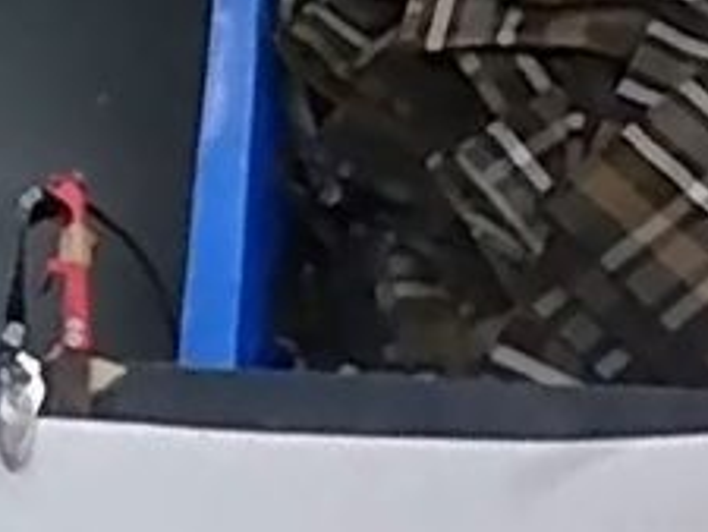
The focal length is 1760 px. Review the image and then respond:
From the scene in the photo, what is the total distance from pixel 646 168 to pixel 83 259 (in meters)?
0.21

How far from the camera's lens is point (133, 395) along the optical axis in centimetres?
41.6

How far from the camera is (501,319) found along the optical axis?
0.58 m

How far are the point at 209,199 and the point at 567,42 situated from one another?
13.8cm

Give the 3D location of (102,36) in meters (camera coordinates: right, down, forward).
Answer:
(-0.302, -0.276, 2.117)

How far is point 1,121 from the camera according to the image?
86.88 inches

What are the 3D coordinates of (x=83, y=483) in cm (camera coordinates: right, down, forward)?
(-5.9, 4.8, 39.2)

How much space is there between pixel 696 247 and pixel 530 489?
190 mm

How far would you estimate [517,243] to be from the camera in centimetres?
59.4

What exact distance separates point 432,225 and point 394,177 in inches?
1.02

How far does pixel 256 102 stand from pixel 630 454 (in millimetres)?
277

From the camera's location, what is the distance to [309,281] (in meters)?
0.64

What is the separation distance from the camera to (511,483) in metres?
0.40

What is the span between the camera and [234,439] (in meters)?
0.40

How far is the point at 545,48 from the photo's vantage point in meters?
0.62

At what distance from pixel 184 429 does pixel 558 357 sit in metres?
0.18

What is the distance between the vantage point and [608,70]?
61.2cm

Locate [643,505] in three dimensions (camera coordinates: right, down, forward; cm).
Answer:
(6.4, 5.3, 39.2)
